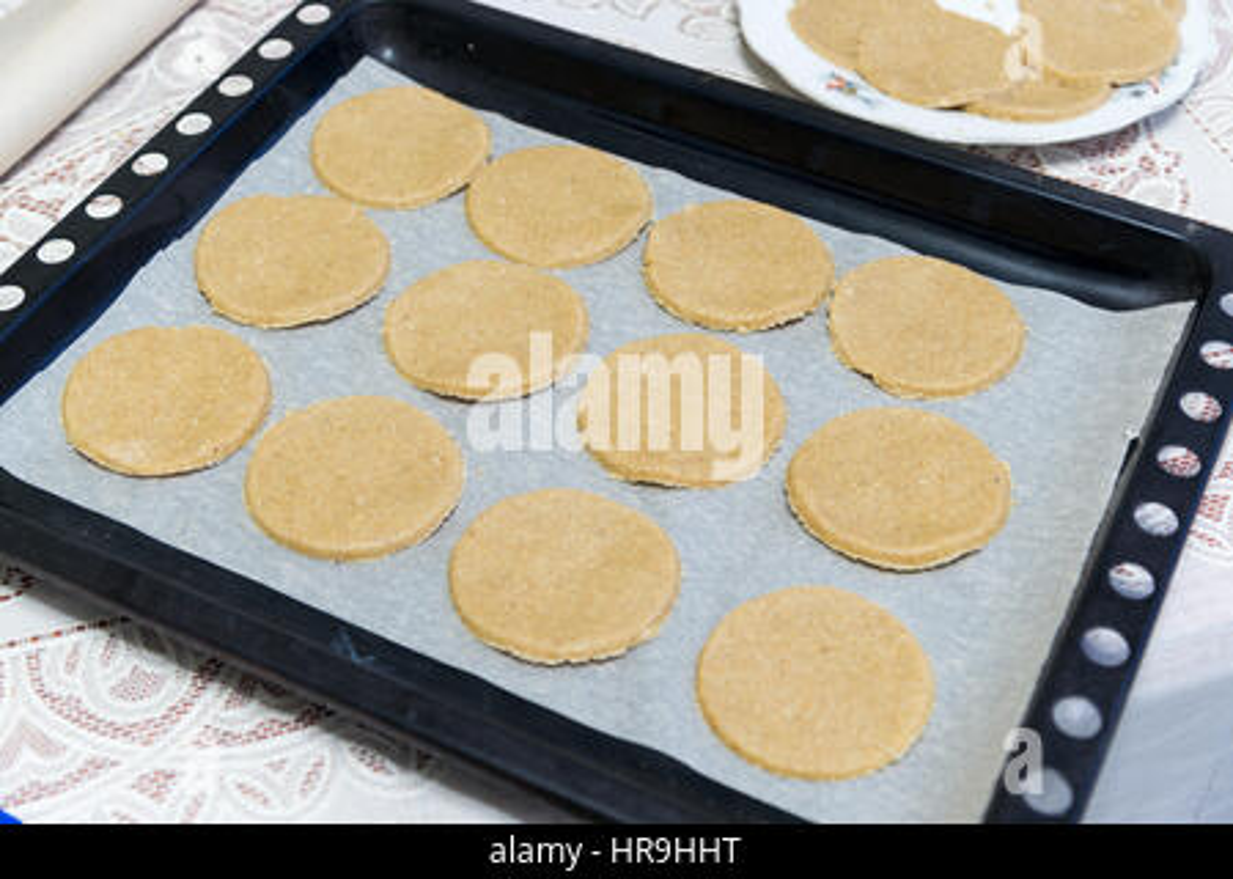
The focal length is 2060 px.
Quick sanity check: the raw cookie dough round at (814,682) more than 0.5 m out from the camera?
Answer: Yes
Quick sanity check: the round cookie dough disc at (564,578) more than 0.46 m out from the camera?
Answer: Yes
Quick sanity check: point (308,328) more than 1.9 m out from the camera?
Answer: No
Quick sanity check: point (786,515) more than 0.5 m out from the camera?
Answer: Yes
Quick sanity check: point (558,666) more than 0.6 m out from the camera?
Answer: Yes
